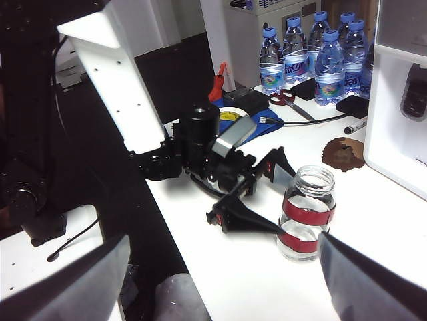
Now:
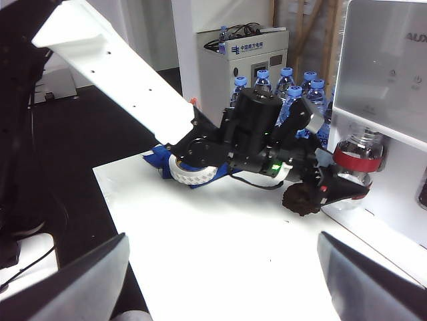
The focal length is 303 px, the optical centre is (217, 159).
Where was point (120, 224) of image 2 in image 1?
[157, 192]
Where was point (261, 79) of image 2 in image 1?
[292, 28]
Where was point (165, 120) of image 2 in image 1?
moved
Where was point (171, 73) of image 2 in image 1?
[198, 39]
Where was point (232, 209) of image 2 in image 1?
hidden
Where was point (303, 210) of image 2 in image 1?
[346, 165]
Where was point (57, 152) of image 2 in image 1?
[98, 130]
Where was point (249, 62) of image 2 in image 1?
[280, 15]
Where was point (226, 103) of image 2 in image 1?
[258, 64]
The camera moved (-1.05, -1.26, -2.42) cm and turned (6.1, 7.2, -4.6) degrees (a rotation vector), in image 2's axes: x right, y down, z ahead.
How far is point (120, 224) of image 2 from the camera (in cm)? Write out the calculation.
In image 1: (157, 192)
Lens distortion: small
Without the rotation = (157, 192) rotated by (-6.1, -7.2, 4.6) degrees = (111, 220)
Disparity in x = 111 − 120 = -9 px, too small to triangulate
Depth by eye ≈ 60.6 cm
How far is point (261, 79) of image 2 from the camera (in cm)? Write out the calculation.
In image 1: (292, 28)
Lens distortion: small
Without the rotation = (292, 28) rotated by (-6.1, -7.2, 4.6) degrees = (259, 72)
Disparity in y = 72 − 79 = -7 px, too small to triangulate
Depth by eye ≈ 87.6 cm
